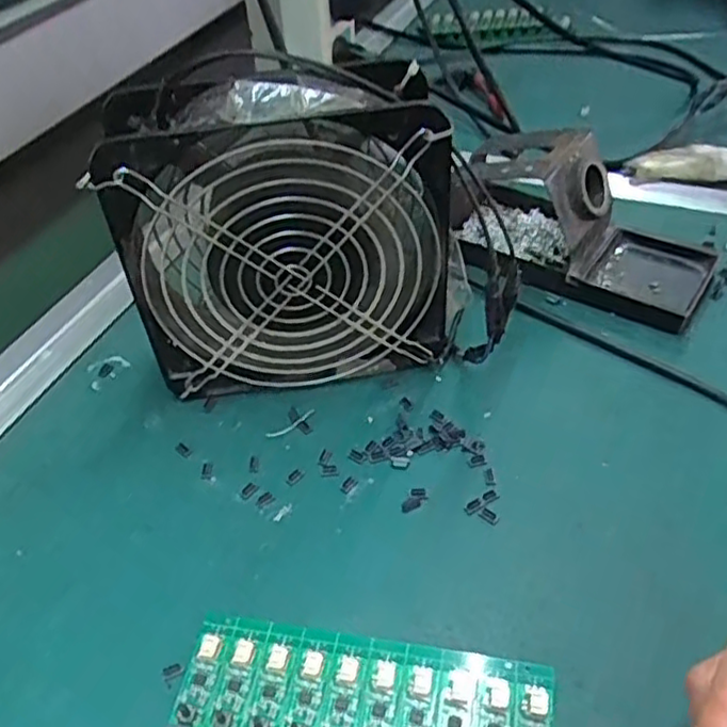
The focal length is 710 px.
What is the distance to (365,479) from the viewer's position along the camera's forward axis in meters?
0.34

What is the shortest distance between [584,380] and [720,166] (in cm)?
22.3

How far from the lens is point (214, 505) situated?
334 millimetres

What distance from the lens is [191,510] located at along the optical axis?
1.093ft

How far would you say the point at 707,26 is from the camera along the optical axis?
0.69 meters

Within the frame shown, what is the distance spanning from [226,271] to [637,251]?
0.870 feet

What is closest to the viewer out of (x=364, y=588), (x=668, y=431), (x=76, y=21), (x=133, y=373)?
(x=364, y=588)

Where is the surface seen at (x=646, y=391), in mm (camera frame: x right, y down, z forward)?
(148, 15, 370)

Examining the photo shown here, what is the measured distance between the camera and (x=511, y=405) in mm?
370

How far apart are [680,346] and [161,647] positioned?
304 millimetres

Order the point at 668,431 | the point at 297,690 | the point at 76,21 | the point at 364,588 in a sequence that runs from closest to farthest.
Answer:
the point at 297,690 → the point at 364,588 → the point at 668,431 → the point at 76,21

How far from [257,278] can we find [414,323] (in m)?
0.08

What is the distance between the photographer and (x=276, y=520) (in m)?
0.33

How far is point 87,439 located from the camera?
1.208 ft

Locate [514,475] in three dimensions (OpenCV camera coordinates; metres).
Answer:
(0.072, 0.053, 0.336)

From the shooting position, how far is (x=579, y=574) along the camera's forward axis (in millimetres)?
301

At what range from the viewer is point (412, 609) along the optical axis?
29.1 centimetres

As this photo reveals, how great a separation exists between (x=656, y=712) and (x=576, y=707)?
0.03 m

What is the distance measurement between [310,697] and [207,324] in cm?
17.4

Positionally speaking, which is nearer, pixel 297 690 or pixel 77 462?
pixel 297 690

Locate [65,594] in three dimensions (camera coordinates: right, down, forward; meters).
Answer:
(-0.128, 0.099, 0.304)

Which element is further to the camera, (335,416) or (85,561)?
(335,416)
